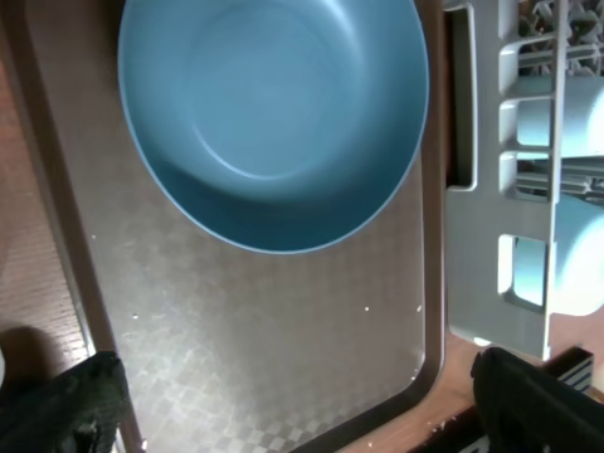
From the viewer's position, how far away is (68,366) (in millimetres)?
255

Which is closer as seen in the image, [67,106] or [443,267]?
[67,106]

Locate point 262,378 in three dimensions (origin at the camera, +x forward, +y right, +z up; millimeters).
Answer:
(327, -32, -122)

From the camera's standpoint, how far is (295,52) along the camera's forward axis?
28.1 centimetres

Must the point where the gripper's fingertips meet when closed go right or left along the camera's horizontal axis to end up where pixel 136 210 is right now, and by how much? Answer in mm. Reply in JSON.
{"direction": "left", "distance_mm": 102}

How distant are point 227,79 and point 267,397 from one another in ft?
0.806

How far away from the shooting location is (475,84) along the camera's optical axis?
0.331 m

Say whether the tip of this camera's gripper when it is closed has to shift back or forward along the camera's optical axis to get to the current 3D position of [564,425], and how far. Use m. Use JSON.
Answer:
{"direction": "back", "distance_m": 0.029}

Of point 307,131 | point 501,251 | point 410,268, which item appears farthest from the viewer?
point 410,268

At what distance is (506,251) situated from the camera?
356 millimetres

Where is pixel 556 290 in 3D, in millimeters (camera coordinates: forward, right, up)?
(357, 222, -55)

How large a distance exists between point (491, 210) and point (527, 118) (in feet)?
0.260

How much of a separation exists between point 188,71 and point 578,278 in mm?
358

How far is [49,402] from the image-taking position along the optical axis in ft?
0.222

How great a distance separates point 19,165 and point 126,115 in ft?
0.254

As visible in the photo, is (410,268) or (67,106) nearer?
(67,106)

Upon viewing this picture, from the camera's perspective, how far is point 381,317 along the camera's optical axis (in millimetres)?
377

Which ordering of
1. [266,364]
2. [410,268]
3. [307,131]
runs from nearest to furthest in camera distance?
[307,131], [266,364], [410,268]

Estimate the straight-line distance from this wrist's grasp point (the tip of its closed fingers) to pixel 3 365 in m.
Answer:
0.129

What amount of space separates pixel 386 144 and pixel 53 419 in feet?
0.887

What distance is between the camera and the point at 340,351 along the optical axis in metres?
0.362

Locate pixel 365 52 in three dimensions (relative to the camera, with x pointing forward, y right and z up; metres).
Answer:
(0.294, 0.046, 0.125)

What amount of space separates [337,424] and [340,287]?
13.7 centimetres

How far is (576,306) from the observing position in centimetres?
37.3

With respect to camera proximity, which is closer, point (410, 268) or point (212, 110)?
point (212, 110)

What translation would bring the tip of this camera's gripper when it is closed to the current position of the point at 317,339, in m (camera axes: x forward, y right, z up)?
(0.251, 0.016, -0.061)

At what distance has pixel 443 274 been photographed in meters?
0.402
